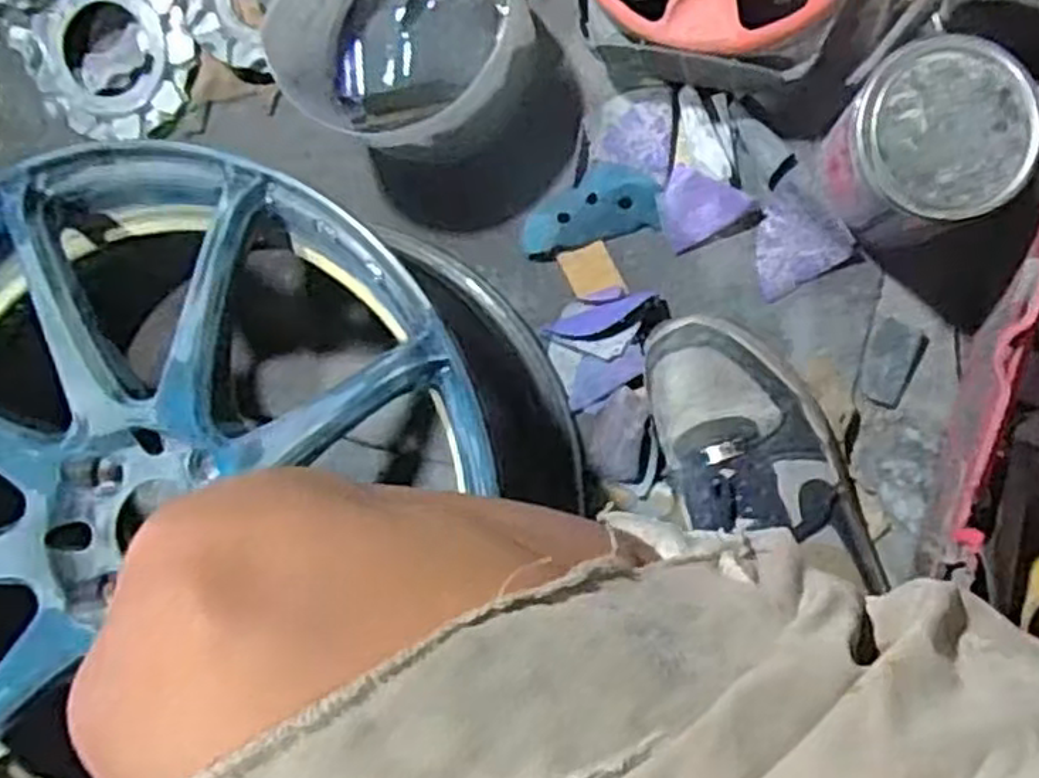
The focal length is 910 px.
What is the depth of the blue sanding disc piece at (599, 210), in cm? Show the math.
Opposite edges: (522, 228), (661, 187)
True size ≈ 10.4 cm
Apparent size = √((661 − 522)² + (228 − 187)²) = 145 px
Distance = focal length × true size / apparent size = 910 × 10.4 / 145 = 65.3 cm
